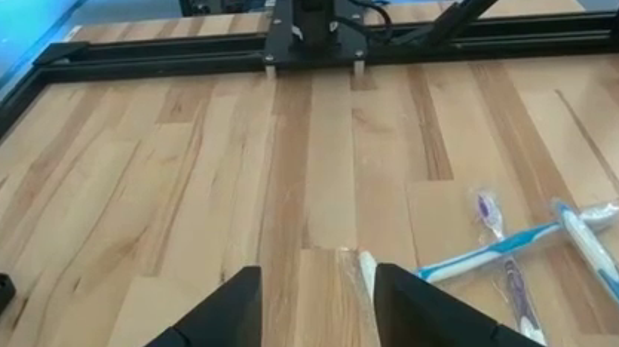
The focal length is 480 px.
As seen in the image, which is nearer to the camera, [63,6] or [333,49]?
[333,49]

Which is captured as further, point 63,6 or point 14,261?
point 63,6

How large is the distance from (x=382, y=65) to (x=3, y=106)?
456mm

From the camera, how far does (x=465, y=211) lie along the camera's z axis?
1.318 feet

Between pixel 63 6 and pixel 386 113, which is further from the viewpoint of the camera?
pixel 63 6

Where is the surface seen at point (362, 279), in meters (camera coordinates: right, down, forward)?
(0.039, 0.078, 0.354)

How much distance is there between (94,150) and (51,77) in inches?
7.74

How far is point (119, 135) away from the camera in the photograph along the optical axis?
0.52 metres

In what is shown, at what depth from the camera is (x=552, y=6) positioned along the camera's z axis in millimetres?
656

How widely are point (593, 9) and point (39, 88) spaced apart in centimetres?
71.3

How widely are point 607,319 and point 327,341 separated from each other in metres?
0.18

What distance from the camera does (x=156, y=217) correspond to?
0.42m

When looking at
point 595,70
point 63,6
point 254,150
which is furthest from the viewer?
point 63,6

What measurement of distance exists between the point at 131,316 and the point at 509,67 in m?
0.48

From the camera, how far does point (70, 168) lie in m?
0.48

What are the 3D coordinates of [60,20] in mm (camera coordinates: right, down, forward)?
(-1525, -939, 2870)

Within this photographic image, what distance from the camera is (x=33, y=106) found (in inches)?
22.88

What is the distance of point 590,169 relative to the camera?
43.0cm

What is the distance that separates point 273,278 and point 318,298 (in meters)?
0.04

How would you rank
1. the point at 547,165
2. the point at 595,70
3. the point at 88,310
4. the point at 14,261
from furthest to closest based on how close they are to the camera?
the point at 595,70
the point at 547,165
the point at 14,261
the point at 88,310

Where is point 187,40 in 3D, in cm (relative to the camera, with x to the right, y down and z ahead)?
(-16.7, -18.1, 65.6)

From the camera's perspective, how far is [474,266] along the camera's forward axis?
34.8 cm

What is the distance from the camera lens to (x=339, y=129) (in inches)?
19.77
